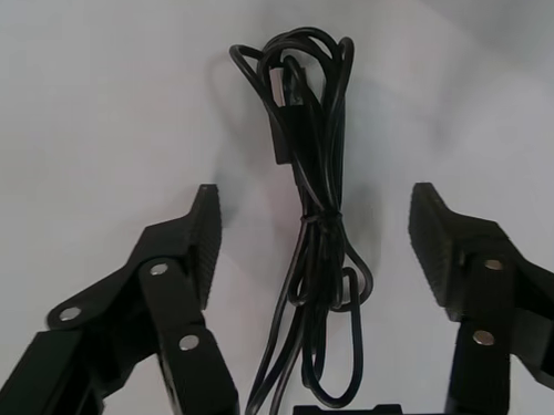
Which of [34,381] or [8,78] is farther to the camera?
[8,78]

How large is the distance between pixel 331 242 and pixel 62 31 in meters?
0.116

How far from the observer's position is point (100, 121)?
169mm

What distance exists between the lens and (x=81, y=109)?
0.167 metres

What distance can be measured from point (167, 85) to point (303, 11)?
57 millimetres

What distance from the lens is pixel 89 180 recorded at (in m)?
0.171

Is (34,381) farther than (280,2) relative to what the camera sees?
No

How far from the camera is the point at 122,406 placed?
184 millimetres

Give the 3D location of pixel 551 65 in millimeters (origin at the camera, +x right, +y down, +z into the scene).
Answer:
(115, -59, 196)

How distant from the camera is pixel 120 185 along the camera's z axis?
174 mm

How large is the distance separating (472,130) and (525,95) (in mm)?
27

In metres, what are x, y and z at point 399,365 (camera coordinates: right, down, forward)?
(0.052, 0.067, 0.207)

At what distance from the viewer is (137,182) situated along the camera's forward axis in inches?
6.88

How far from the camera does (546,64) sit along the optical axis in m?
0.196

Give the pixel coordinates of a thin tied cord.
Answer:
(303, 131)

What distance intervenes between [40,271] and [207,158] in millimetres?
72

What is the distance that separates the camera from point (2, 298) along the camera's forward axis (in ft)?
0.566
